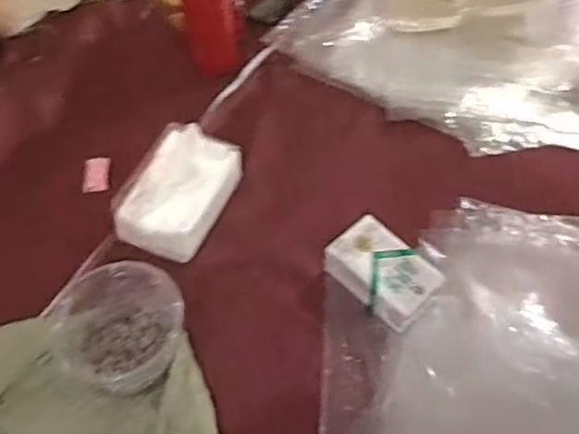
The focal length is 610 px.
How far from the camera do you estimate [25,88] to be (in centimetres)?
79.4

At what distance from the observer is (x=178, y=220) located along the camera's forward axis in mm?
631

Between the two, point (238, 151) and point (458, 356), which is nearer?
point (458, 356)

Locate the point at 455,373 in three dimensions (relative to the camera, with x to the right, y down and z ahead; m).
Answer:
(0.158, 0.149, 0.581)

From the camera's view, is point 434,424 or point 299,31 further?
point 299,31

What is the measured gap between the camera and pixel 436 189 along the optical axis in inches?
27.72

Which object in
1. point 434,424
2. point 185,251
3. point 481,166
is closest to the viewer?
point 434,424

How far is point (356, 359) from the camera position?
0.598 metres

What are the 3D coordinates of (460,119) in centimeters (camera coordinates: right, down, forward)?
(21.3, -12.1, 75.8)

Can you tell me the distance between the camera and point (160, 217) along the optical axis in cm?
63.1

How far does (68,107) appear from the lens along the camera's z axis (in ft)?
2.561

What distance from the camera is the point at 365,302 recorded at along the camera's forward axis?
632 millimetres

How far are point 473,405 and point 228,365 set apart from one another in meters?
0.235

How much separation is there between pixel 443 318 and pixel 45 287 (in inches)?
17.90

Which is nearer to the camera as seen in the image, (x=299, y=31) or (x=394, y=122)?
(x=394, y=122)

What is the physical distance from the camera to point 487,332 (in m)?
0.603

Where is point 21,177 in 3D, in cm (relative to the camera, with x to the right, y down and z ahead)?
(-31.3, -4.7, 72.7)

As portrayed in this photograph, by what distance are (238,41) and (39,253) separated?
37.3 centimetres

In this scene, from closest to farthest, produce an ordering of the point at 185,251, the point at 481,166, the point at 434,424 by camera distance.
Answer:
the point at 434,424, the point at 185,251, the point at 481,166

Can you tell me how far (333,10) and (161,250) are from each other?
45.3cm

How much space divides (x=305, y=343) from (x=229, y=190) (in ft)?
0.630

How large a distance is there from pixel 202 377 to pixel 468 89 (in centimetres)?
48.7

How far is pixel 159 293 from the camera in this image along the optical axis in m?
0.573
